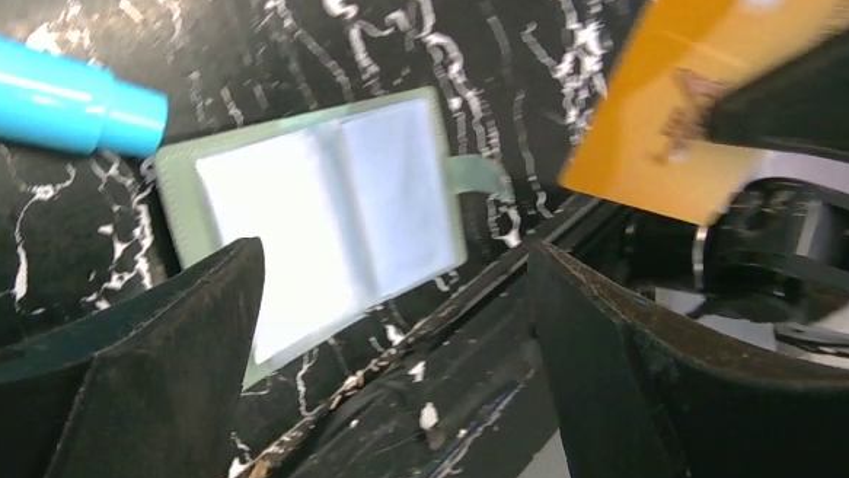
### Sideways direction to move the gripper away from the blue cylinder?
right

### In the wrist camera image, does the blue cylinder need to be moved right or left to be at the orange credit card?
right

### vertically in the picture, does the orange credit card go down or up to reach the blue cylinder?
down

